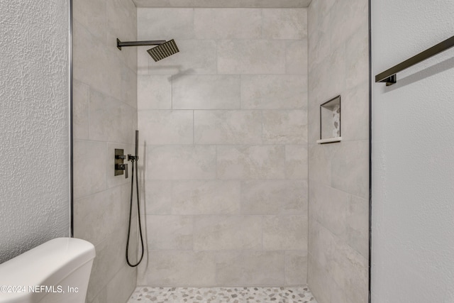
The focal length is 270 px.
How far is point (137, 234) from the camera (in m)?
2.327
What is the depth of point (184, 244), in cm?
233.9
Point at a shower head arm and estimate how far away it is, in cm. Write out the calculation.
Location: (138, 43)
Endpoints: (116, 44), (165, 41)
Span in the image = sqrt((165 - 116)^2 + (44 - 41)^2) = 49 px
Physical span ≈ 35.8 cm
Depth = focal length * physical span / span in the image = 270 * 35.8 / 49 = 197.3 cm
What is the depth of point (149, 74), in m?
2.341
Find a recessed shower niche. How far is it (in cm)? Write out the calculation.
Location: (330, 121)
Endpoints: (328, 142), (333, 98)
Span in the image = sqrt((333 - 328)^2 + (142 - 98)^2) = 44 px
Physical span ≈ 34.1 cm
Depth = focal length * physical span / span in the image = 270 * 34.1 / 44 = 209.2 cm
